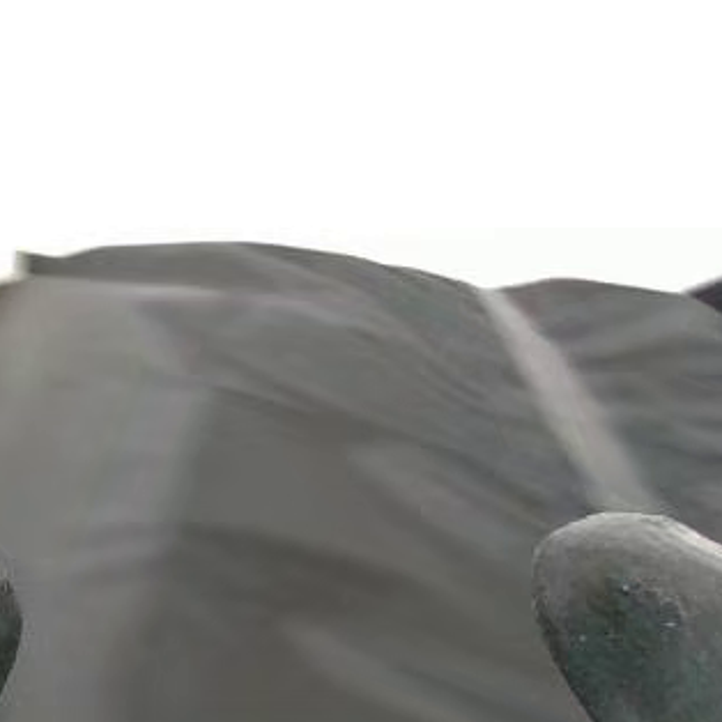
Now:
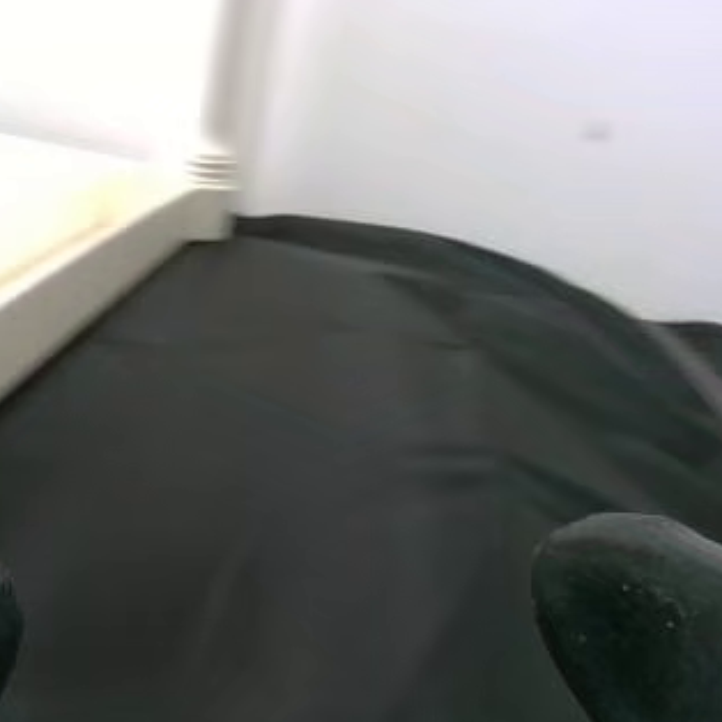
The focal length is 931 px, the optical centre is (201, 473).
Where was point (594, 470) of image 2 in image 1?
[370, 484]
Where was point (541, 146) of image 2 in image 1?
[337, 126]
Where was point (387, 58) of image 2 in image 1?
[162, 62]
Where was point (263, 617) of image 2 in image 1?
out of view
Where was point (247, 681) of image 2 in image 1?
out of view
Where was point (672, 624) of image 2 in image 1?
on the gripper
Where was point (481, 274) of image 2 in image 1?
[285, 273]
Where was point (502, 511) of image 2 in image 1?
[248, 559]
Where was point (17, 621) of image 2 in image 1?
on the gripper
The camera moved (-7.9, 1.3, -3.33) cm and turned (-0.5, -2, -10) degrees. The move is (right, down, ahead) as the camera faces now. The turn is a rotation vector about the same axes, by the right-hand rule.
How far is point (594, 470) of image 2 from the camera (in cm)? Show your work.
Match in image 1: (370, 484)
Lens distortion: small
Corrected for the turn = (370, 484) rotated by (0.5, 2, 10) degrees = (400, 508)
Shift in x = 400 - 594 = -194 px
Pixels from centre = 400 - 201 = 199 px
Depth = (focal length · move right - pixels from centre · move ahead) / shift = (931 · (-7.9) - 199 · (-3.33)) / (-194) = (-7354.9 - (-662.67)) / (-194) = -6692.23 / (-194) = 34.5 cm
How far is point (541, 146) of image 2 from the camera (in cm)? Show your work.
Match in image 1: (337, 126)
Lens distortion: small
Corrected for the turn = (337, 126) rotated by (0.5, 2, 10) degrees = (430, 146)
Shift in x = 430 - 541 = -111 px
Pixels from centre = 430 - 201 = 229 px
Depth = (focal length · move right - pixels from centre · move ahead) / shift = (931 · (-7.9) - 229 · (-3.33)) / (-111) = (-7354.9 - (-762.57)) / (-111) = -6592.33 / (-111) = 59.4 cm
